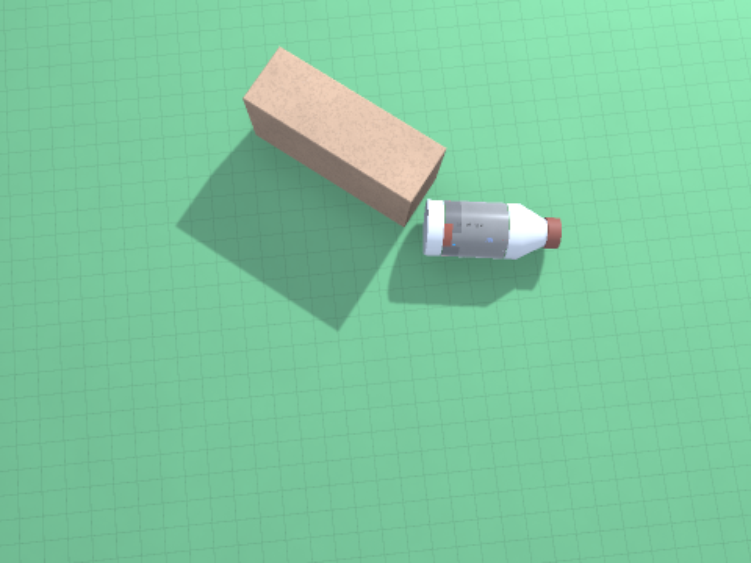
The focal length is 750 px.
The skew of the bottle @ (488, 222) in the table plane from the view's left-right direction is 2°.
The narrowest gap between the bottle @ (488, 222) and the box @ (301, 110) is 6 millimeters.
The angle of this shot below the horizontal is 80°.
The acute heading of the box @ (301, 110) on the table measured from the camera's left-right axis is 33°.
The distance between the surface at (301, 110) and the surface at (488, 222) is 202 millimeters.
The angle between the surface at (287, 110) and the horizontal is 0°.
